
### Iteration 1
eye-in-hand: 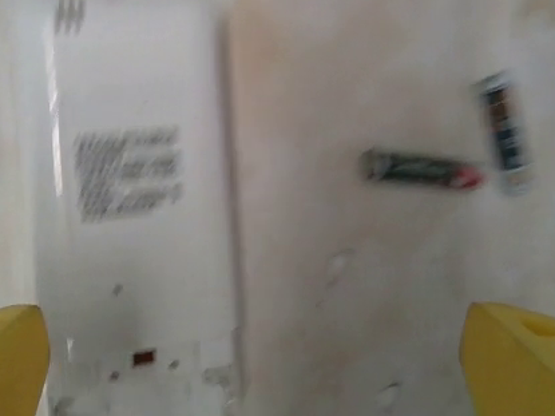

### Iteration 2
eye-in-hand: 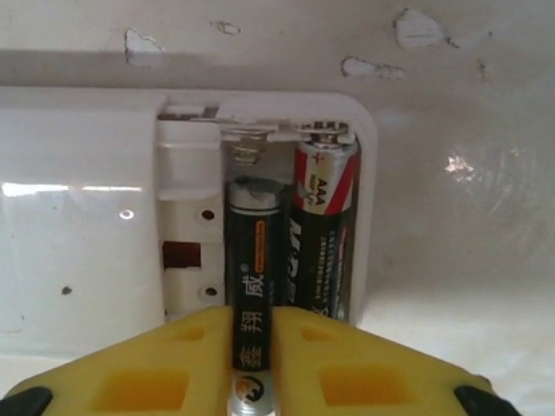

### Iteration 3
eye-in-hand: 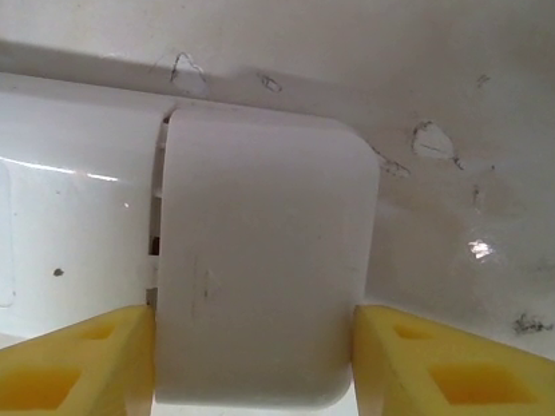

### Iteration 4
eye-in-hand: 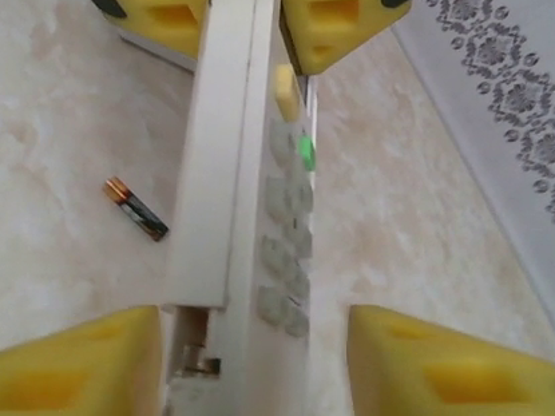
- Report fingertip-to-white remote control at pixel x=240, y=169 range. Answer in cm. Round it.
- Approximately 3 cm
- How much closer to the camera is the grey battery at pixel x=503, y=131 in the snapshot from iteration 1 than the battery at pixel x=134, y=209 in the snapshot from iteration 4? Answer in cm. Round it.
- 10 cm
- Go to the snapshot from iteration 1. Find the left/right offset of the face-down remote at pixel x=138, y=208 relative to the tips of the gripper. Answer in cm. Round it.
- Left: 3 cm
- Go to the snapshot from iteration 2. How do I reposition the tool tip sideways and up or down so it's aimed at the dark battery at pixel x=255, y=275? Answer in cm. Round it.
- Left: 0 cm, then up: 1 cm
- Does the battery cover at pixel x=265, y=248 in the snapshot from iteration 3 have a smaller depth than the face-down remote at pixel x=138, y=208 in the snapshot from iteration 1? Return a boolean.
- True
